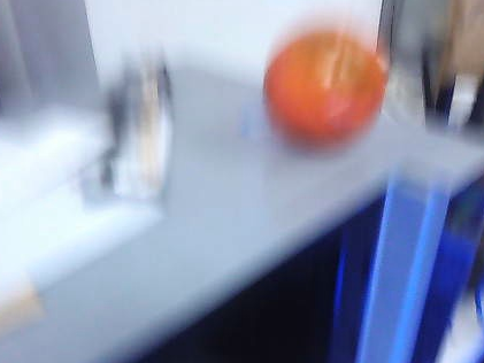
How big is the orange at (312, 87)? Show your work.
Physical size ≈ 7.2 cm
Endpoints: (264, 87), (385, 87)
Size in the image = 385 - 264 = 121 px
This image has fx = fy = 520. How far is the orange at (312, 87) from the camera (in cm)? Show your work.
Depth = focal length · physical size / size in the image = 520 · 7.2 / 121 = 30.9 cm
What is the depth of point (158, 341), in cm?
20.9
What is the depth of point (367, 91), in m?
0.306
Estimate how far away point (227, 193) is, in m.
0.299
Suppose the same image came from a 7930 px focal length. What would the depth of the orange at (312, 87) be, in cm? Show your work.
Depth = focal length · physical size / size in the image = 7930 · 7.2 / 121 = 471.9 cm
